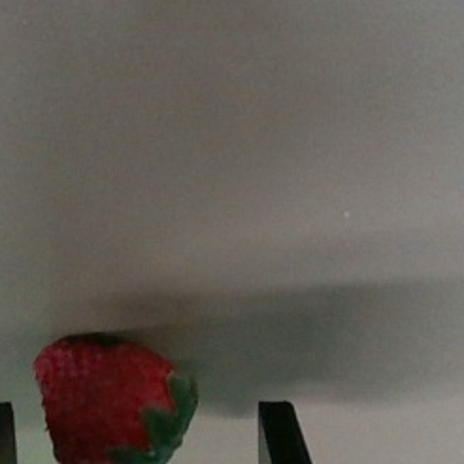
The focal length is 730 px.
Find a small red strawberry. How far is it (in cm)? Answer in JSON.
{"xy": [119, 408], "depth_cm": 15.6}
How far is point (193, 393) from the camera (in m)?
0.169
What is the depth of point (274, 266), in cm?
15.3
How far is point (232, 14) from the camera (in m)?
0.122
